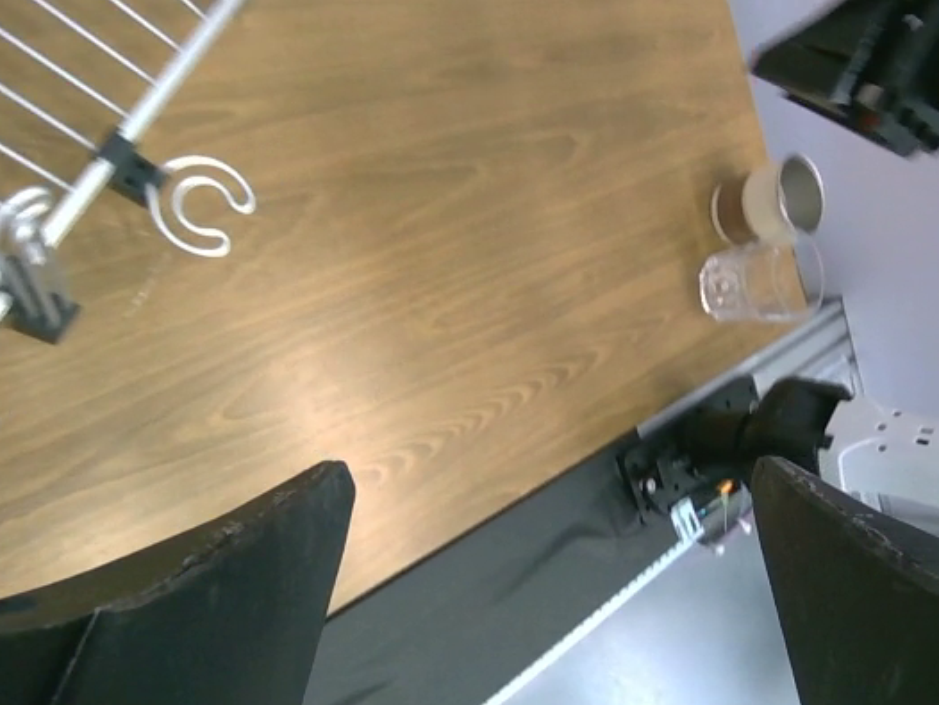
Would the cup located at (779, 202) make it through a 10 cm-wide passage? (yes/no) Yes
